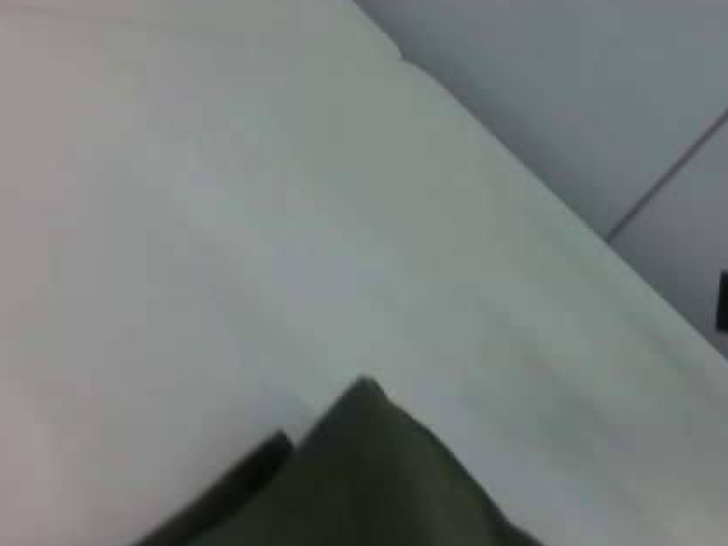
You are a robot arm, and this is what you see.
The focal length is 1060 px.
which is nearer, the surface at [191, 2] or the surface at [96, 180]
the surface at [96, 180]

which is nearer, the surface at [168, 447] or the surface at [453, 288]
the surface at [168, 447]

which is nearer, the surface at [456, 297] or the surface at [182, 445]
the surface at [182, 445]

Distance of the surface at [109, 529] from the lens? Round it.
roughly 11 inches

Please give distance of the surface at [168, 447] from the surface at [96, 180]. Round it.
roughly 5 inches

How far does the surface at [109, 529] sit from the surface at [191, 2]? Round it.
roughly 15 inches

